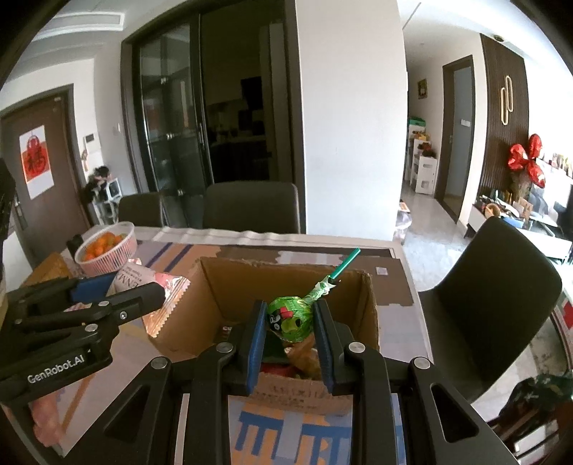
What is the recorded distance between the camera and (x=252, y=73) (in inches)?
48.48

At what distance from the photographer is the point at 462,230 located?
1947 mm

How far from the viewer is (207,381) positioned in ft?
0.19

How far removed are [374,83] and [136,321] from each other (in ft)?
4.61

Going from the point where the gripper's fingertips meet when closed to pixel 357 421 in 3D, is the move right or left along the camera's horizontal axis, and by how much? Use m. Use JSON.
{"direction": "right", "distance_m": 0.018}

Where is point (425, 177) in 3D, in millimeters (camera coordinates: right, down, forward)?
(2052, -1040, 2783)

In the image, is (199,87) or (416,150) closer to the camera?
(199,87)

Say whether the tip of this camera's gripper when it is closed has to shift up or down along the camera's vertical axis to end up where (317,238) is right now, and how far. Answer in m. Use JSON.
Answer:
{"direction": "up", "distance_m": 0.058}

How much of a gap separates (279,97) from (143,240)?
1173mm

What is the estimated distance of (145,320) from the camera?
0.14 meters

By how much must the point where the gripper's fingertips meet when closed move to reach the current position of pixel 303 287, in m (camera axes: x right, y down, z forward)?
(0.017, 0.017, 0.159)

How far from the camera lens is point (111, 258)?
0.50 metres

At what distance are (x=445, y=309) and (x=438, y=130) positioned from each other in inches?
123.62

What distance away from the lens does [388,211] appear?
1.29 m

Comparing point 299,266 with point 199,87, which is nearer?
point 299,266

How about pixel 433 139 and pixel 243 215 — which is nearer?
pixel 243 215

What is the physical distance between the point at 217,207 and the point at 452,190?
3.27m

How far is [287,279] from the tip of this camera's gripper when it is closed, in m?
0.16

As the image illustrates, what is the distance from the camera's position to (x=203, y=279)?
1.006 feet

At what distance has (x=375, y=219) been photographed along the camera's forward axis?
4.401ft

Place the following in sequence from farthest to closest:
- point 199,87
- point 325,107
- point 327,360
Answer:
point 199,87, point 325,107, point 327,360

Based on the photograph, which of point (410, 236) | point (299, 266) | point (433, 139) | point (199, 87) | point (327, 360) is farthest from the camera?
point (433, 139)

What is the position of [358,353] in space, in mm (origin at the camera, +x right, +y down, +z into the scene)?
(24, 38, 70)

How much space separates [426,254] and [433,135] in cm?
227.1

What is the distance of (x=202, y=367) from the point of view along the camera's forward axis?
6.2 cm

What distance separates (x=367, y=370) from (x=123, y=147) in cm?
225.7

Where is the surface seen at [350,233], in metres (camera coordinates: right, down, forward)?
(0.403, -0.090, 1.433)
